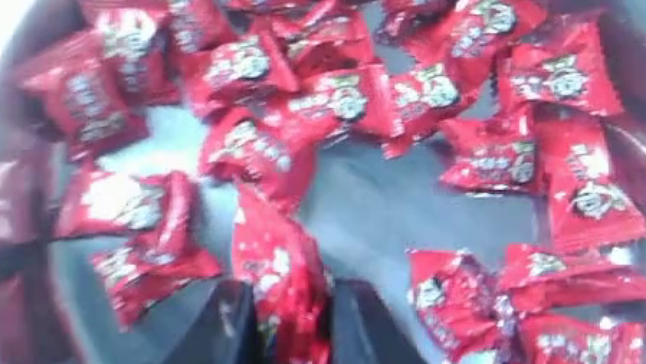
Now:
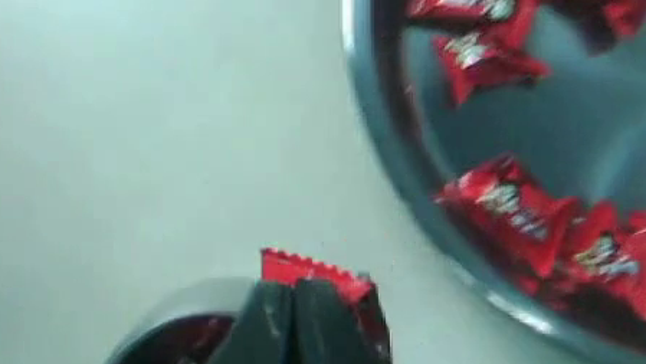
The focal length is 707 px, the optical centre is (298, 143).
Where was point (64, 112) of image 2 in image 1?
out of view
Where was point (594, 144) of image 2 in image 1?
hidden
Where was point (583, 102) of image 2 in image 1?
hidden
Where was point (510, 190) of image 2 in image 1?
out of view
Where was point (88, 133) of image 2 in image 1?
out of view
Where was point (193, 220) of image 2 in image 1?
out of view
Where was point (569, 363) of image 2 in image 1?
out of view
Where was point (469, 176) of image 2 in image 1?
out of view
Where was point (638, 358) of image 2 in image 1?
out of view
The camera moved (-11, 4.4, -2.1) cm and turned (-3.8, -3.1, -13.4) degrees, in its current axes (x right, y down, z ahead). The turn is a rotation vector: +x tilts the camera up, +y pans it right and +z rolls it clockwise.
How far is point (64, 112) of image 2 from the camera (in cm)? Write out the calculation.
In image 1: out of view, so can't triangulate
Depth ≈ 27.3 cm
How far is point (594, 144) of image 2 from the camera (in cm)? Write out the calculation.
In image 1: hidden, so can't triangulate
Depth ≈ 26.5 cm
